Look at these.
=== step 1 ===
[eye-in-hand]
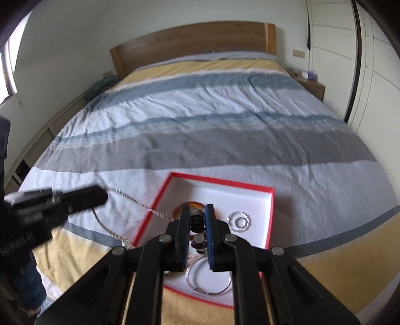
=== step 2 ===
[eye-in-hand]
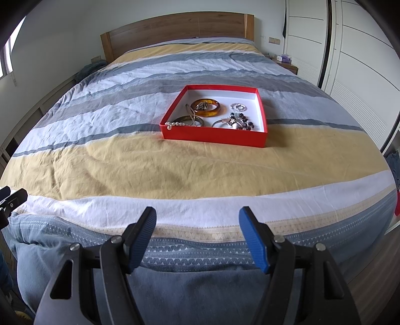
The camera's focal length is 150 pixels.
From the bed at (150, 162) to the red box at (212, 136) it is 12.0 centimetres.
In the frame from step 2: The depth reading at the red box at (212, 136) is 27.4 centimetres.
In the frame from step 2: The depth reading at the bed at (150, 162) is 25.3 centimetres.
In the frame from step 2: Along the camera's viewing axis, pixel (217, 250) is 15.8 centimetres out.
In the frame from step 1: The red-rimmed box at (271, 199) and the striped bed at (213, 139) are 23.1 centimetres apart.
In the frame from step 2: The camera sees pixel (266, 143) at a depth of 27.4 centimetres.
